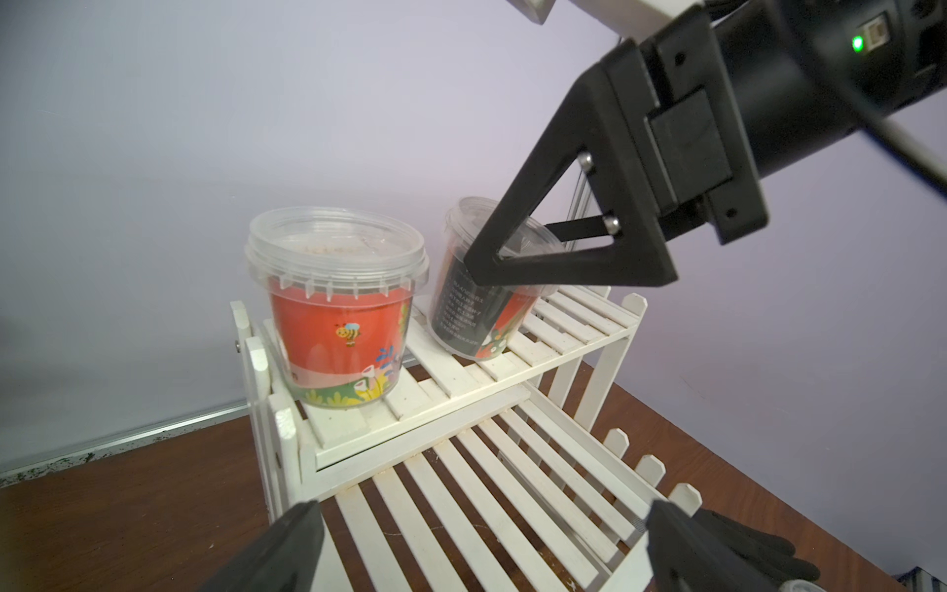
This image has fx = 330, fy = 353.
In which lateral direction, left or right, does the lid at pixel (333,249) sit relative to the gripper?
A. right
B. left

B

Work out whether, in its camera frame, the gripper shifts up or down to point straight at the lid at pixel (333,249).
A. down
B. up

B

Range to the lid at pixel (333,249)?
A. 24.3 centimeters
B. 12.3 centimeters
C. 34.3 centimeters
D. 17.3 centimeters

B

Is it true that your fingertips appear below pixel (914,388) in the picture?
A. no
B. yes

B

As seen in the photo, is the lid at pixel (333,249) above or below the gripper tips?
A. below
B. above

B

